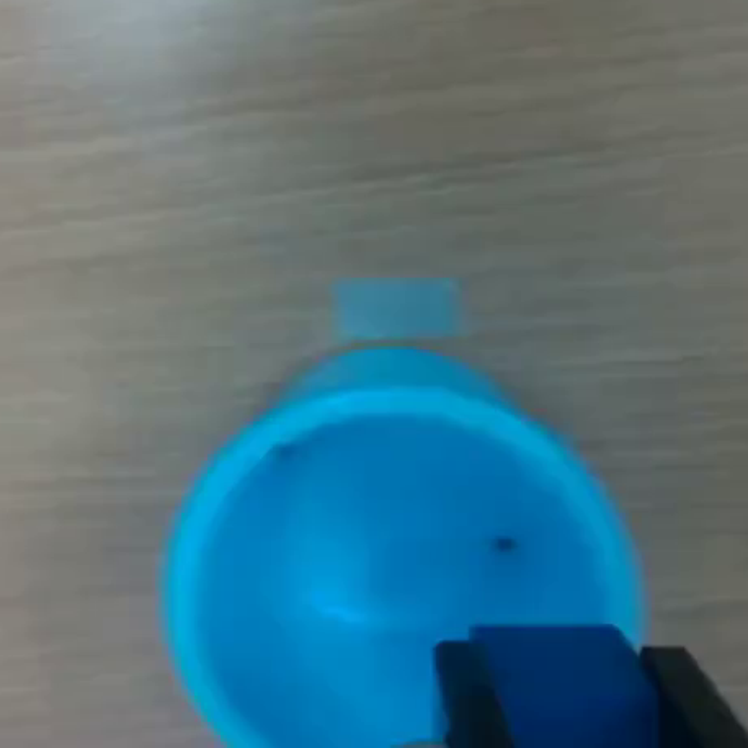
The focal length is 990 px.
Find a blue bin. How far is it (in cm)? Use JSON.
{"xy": [394, 512], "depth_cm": 27.9}
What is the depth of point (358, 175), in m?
0.263
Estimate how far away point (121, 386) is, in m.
0.278
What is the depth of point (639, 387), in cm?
27.4
